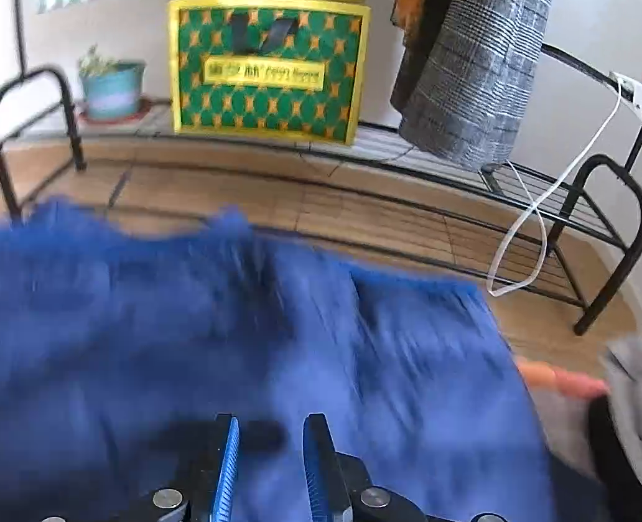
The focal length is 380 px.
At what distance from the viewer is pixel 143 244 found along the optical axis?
206 millimetres

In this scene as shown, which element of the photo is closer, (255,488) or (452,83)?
(255,488)

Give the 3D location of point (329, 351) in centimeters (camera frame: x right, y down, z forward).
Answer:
(0.4, 4.0, 16.6)

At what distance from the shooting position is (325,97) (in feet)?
2.018

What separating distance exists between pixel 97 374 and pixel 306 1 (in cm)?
60.9

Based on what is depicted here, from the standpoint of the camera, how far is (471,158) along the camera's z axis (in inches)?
20.23

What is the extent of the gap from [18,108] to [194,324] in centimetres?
148.1

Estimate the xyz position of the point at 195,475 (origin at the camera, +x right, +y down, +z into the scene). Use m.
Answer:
(-0.028, 0.048, 0.073)

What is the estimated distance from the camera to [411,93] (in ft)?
1.754

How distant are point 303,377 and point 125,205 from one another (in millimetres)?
821

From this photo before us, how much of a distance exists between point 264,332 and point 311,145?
1.870 ft

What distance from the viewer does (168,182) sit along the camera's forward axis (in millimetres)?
903

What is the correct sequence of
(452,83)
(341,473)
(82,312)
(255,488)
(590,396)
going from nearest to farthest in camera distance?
(341,473) < (255,488) < (82,312) < (590,396) < (452,83)

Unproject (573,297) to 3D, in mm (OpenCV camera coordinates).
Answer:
(714, 65, 889)

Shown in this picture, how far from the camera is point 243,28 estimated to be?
536 mm

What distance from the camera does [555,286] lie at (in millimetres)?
903

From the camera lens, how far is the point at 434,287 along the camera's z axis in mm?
213

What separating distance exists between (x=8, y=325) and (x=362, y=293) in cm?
19.4

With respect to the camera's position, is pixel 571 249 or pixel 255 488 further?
pixel 571 249

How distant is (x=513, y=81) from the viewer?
464 millimetres

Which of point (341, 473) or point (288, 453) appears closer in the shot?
point (341, 473)

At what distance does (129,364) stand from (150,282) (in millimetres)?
54

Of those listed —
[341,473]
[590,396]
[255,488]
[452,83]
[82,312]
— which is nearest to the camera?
[341,473]
